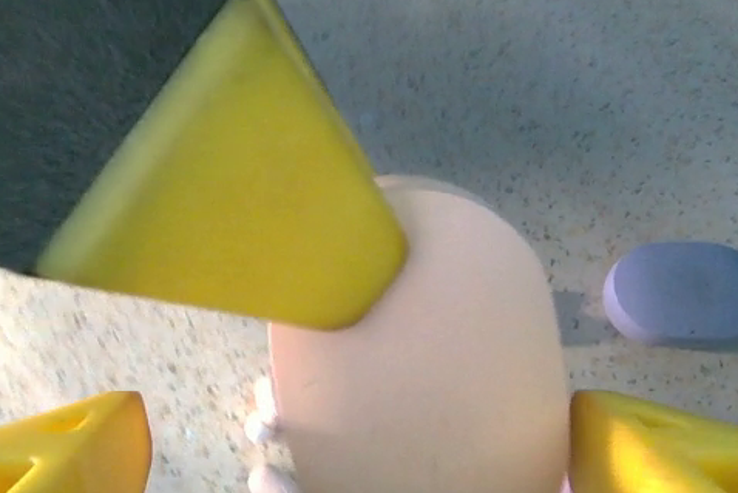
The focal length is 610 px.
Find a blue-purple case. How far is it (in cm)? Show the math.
Position in the image: (686, 291)
Opposite edges: (686, 346), (689, 241)
Span in the image = sqrt((689 - 686)**2 + (346 - 241)**2) = 105 px
Actual span ~ 4.2 cm
Distance = focal length * actual span / span in the image = 610 * 4.2 / 105 = 24.4 cm
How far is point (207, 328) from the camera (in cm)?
27.7
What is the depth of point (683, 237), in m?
0.27
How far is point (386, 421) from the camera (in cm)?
7.8
